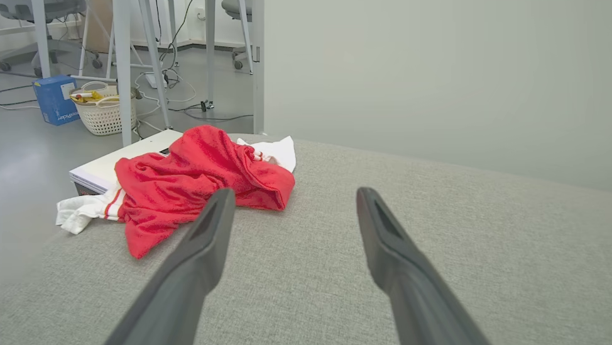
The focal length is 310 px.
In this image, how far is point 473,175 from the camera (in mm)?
434

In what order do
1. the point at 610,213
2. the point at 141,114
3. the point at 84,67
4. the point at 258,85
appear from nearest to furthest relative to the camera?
the point at 610,213 < the point at 258,85 < the point at 141,114 < the point at 84,67

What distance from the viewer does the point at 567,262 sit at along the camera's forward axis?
11.29 inches

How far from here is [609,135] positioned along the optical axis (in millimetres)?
591

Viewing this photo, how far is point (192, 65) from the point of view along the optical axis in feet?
8.07

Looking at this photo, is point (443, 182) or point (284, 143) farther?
point (284, 143)

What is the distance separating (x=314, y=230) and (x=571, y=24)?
22.78 inches

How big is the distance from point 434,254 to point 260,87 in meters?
0.58

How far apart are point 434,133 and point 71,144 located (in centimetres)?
135.1

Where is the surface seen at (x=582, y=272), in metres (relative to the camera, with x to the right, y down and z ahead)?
(0.244, 0.089, 0.278)

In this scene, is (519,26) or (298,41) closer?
(519,26)

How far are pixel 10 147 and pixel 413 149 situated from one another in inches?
59.86

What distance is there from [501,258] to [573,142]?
49.1cm

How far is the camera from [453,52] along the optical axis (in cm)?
59.9

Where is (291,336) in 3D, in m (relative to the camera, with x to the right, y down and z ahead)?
(-0.010, 0.116, 0.213)

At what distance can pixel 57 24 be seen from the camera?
7.064 feet

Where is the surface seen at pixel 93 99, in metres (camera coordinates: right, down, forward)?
(-0.877, -0.303, 1.196)

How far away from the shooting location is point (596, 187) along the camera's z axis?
25.25 inches

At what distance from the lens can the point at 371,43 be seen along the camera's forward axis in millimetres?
631

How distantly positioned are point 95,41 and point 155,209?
2.61 m

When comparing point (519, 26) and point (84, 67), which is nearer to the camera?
point (519, 26)

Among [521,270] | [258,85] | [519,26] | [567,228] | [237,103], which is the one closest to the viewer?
[521,270]

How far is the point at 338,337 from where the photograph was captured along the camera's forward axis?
21.5 cm
